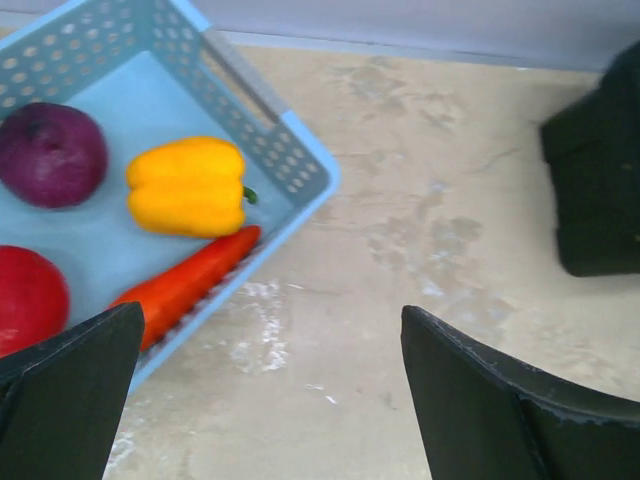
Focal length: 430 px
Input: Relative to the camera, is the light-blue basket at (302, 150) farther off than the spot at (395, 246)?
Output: No.
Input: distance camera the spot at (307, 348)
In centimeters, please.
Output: Approximately 36.4 cm.
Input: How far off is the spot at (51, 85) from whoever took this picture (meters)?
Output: Approximately 0.306 m.
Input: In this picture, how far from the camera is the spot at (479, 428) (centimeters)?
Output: Approximately 8.9 cm.
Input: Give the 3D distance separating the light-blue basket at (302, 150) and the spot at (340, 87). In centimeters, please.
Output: Approximately 14.2 cm.
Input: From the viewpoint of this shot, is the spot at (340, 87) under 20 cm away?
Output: No.
